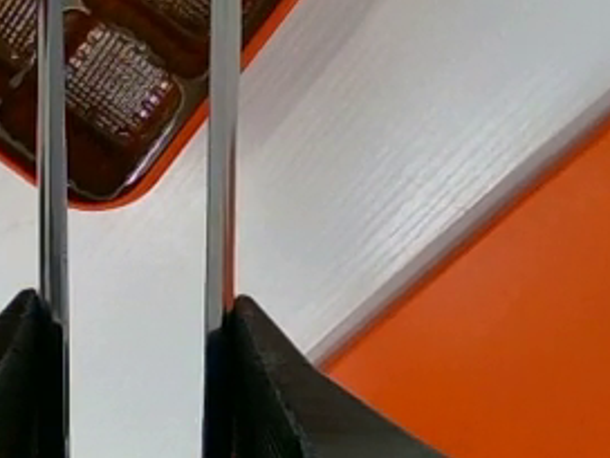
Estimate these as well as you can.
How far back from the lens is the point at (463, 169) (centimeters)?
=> 29.7 centimeters.
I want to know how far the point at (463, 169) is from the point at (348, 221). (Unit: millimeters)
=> 40 millimeters.
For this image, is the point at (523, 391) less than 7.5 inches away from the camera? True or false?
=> False.
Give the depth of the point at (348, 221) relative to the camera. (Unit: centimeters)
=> 30.2 centimeters.
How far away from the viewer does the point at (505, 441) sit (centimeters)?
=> 32.5 centimeters.
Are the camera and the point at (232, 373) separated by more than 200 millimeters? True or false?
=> False.
